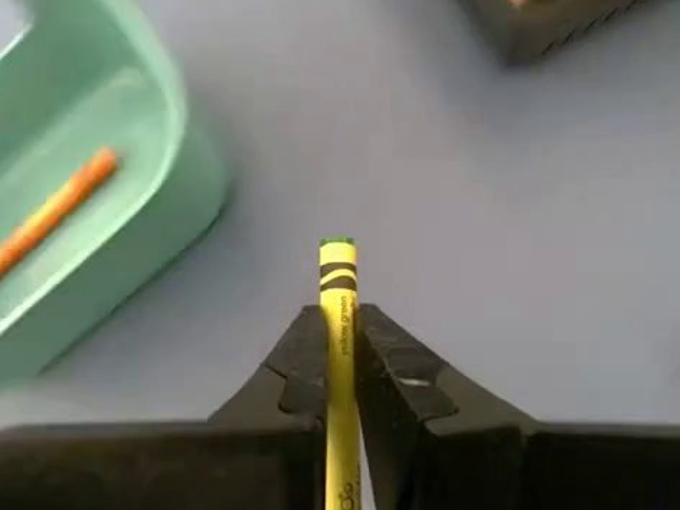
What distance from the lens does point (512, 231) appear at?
0.161 meters

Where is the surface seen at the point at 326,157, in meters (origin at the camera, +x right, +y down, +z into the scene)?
(-0.006, -0.036, 0.176)

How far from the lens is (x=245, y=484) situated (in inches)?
1.39

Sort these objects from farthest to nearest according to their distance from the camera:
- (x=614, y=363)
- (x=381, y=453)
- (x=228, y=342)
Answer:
(x=228, y=342) → (x=614, y=363) → (x=381, y=453)

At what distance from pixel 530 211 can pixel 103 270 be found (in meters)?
0.138

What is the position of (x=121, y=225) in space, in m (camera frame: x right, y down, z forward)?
(-0.058, -0.008, 0.121)

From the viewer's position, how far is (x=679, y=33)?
0.162 m

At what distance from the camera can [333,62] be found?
18.2 centimetres

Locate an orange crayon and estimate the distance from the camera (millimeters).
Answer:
(35, 225), 185 millimeters

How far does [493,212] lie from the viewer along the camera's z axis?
163 millimetres

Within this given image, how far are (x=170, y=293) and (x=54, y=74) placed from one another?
0.324 ft

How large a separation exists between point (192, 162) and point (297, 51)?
7.7 cm

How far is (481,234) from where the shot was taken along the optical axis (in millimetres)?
163

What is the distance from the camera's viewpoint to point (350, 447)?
0.291 feet

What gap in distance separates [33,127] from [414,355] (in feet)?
0.627

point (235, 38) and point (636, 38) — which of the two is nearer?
point (636, 38)

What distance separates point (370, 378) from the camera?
8.5 cm

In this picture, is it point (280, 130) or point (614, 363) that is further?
point (280, 130)
